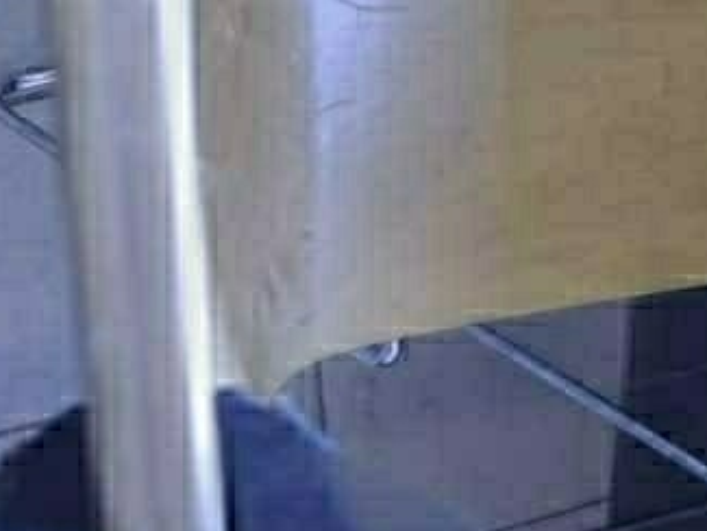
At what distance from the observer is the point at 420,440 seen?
44.73 inches

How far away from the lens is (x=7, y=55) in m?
0.859

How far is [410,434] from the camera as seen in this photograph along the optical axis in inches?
44.49

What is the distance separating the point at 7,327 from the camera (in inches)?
37.96

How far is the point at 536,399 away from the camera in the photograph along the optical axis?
3.779 ft

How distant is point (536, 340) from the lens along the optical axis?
1.128 metres

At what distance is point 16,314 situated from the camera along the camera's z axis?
3.153ft

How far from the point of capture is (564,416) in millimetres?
1174
